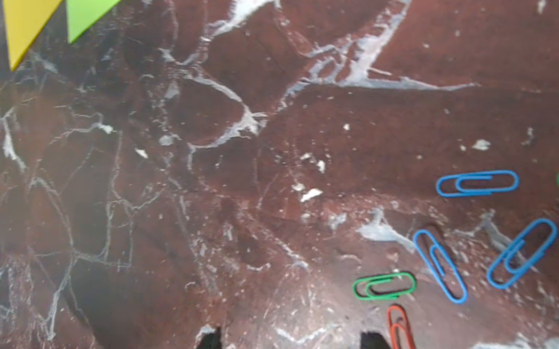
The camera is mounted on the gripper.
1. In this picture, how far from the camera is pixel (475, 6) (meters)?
About 0.137 meters from the camera.
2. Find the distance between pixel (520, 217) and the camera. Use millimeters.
Roughly 129 millimeters from the viewpoint.
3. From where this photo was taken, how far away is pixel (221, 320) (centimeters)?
About 21.3 centimeters.
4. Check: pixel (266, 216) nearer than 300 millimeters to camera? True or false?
True.
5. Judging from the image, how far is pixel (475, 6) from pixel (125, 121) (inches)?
Close to 9.5 inches.
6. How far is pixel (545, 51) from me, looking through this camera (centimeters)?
The depth is 12.4 centimeters.
